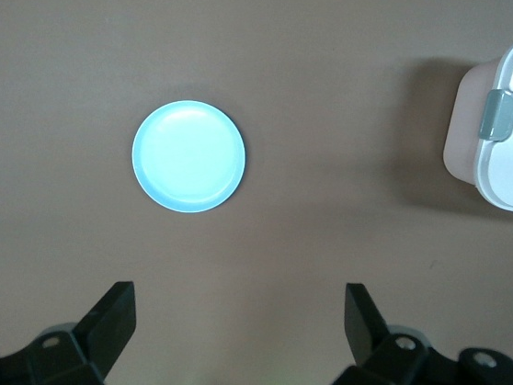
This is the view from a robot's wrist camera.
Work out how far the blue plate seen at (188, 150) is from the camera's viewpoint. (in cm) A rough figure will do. Around 60cm.
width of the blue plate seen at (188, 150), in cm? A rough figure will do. Around 19cm.
